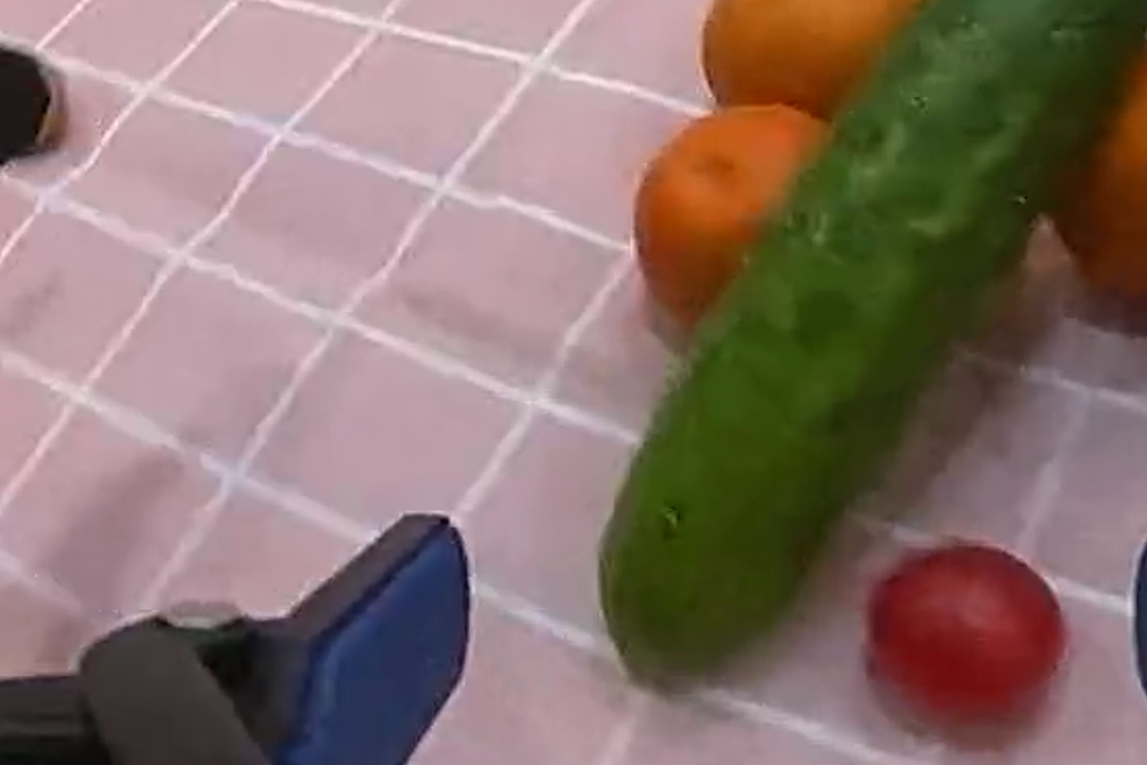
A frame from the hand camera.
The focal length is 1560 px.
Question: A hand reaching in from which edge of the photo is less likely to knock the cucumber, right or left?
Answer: left

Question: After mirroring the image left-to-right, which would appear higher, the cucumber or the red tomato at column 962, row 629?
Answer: the cucumber

